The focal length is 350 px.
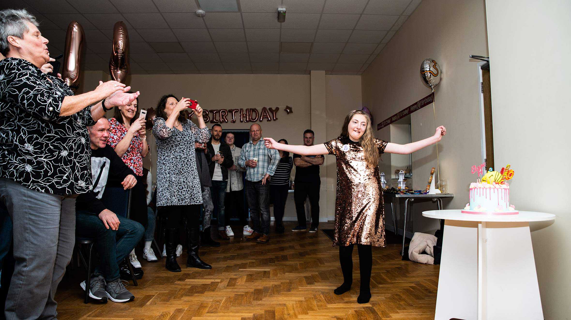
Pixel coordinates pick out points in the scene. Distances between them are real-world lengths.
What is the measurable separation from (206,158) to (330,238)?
2.05 m

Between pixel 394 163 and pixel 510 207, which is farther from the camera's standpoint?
pixel 394 163

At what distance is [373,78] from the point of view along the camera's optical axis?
6.82m

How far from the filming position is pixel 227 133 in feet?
20.6

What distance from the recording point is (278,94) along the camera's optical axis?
760 cm

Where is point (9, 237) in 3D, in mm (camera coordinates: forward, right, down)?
(1628, -1288, 363)

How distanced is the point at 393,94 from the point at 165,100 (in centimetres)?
391

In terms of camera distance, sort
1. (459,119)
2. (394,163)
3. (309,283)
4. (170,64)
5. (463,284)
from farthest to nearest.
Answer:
(170,64) → (394,163) → (459,119) → (309,283) → (463,284)

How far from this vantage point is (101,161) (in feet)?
7.85

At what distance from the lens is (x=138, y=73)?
24.5 ft

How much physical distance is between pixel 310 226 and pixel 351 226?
3788 millimetres

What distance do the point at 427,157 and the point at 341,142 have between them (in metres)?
2.43

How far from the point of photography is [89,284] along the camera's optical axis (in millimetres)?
2256

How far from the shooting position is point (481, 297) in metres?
1.72

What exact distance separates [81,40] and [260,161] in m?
2.42

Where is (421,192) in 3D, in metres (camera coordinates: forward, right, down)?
(4.12, 1.61, 0.38)

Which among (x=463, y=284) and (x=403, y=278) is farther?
(x=403, y=278)

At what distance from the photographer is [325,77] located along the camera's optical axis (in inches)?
299

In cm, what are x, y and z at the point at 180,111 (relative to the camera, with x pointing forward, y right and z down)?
(306, -92, -42)

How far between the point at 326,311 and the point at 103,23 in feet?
17.1

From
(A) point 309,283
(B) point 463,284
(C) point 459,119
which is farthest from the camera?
(C) point 459,119

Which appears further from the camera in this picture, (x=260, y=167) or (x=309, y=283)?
(x=260, y=167)

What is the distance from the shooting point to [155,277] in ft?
9.43
